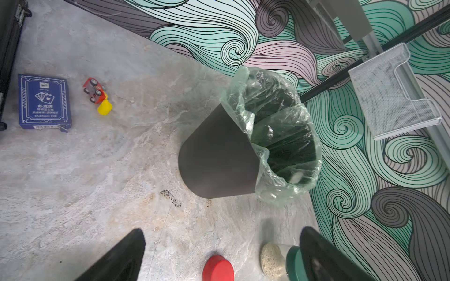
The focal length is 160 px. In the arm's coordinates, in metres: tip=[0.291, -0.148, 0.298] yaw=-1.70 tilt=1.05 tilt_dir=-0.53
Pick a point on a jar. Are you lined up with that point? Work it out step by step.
Jar: pixel (282, 260)
Spot straight below the gripper: (139, 228)
Error right in the picture ≈ 0.342 m
Error up in the picture ≈ -0.073 m
Picture right, in the arm's axes = (cos(yaw), sin(yaw)) = (cos(-1.70), sin(-1.70)) = (-0.129, -0.992)
Picture up, in the arm's axes = (-sin(yaw), cos(yaw)) = (0.992, -0.129)
Move = error right × picture right + error up × picture up = 0.342 × (-0.129, -0.992) + (-0.073) × (0.992, -0.129) = (-0.117, -0.330) m
Target = tip + move = (0.291, -0.148) + (-0.117, -0.330) = (0.174, -0.478) m
Length of the move = √((-0.117)² + (-0.330)²) = 0.350 m
Lined up (within 0.02 m)? 0.350 ≥ 0.02, so no
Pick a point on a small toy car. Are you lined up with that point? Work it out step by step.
Small toy car: pixel (94, 89)
Spot straight below the gripper: (139, 228)
Error right in the picture ≈ -0.140 m
Error up in the picture ≈ 0.240 m
Picture right, in the arm's axes = (cos(yaw), sin(yaw)) = (cos(-1.70), sin(-1.70)) = (-0.129, -0.992)
Picture up, in the arm's axes = (-sin(yaw), cos(yaw)) = (0.992, -0.129)
Move = error right × picture right + error up × picture up = -0.140 × (-0.129, -0.992) + 0.240 × (0.992, -0.129) = (0.256, 0.108) m
Target = tip + move = (0.291, -0.148) + (0.256, 0.108) = (0.547, -0.040) m
Length of the move = √(0.256² + 0.108²) = 0.278 m
Lined up (within 0.02 m)? 0.278 ≥ 0.02, so no
